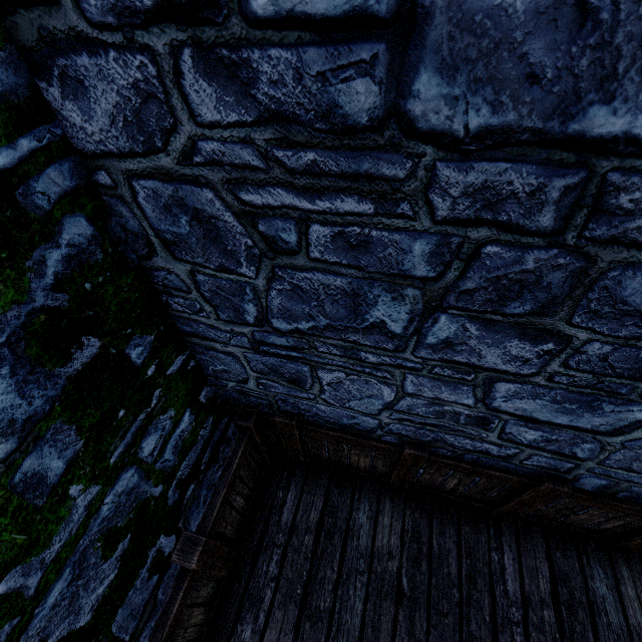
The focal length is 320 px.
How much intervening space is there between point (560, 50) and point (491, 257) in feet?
1.82

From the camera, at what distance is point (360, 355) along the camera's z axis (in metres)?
1.74

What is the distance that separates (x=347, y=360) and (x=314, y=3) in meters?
1.45

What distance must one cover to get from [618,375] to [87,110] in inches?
89.9

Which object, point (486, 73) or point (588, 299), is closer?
point (486, 73)

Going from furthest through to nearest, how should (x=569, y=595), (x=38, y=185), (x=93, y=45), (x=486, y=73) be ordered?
(x=569, y=595) → (x=38, y=185) → (x=93, y=45) → (x=486, y=73)

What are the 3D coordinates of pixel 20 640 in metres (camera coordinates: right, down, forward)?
(-1.27, 1.35, 1.35)

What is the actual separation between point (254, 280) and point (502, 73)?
3.70ft

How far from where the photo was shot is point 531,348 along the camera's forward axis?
1381mm

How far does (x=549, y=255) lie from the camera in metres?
1.05

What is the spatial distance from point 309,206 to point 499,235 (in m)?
0.64

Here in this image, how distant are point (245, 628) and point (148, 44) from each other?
3.65m

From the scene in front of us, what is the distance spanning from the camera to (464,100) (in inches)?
31.9

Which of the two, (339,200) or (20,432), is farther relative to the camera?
(20,432)

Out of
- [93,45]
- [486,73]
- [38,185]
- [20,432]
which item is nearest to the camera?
[486,73]

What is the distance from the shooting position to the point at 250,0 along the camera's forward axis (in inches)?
30.4

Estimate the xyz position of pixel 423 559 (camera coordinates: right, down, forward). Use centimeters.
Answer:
(91, 210, 283)

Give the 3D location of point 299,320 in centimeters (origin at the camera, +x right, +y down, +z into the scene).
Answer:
(-11, 0, 165)

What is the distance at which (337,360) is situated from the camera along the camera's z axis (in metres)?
1.84

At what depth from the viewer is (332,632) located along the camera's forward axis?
8.35 feet

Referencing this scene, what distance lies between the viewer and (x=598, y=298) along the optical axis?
3.68 feet

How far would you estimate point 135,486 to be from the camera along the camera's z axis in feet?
6.22

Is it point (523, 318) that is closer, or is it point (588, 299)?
point (588, 299)
